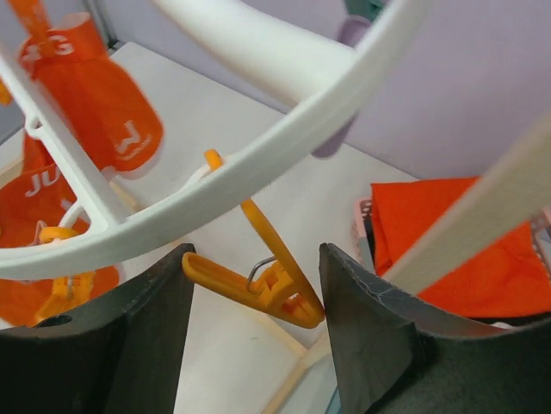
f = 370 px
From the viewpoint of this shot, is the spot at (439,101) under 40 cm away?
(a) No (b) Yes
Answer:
a
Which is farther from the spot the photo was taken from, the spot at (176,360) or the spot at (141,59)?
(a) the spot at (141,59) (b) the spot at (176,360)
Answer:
a
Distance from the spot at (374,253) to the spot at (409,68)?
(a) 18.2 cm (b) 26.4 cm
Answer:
b
